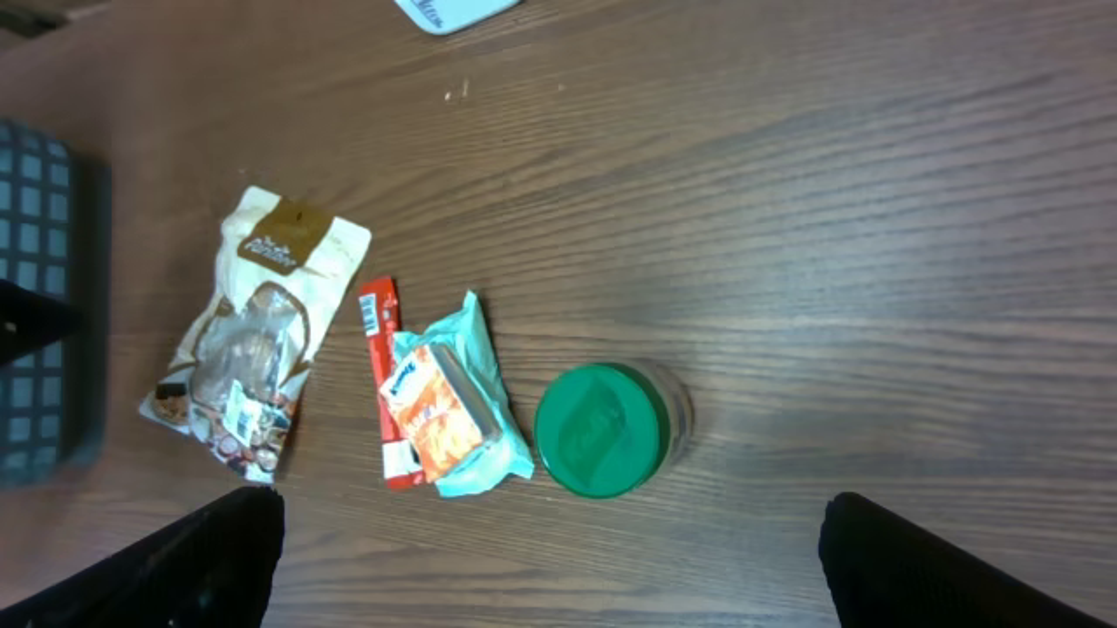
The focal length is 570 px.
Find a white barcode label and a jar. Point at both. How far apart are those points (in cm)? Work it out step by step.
White barcode label: at (370, 314), depth ≈ 43.5 cm
Jar: at (615, 416), depth ≈ 27.2 cm
Gap in the image plane ≈ 17.6 cm
Depth gap = 43.5 - 27.2 = 16.3 cm
Straight-line distance = sqrt(gap in the image plane^2 + depth gap^2) = sqrt(17.6^2 + 16.3^2) = 24.0 cm
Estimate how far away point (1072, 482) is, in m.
0.261
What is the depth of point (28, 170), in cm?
54.1
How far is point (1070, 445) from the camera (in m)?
0.263
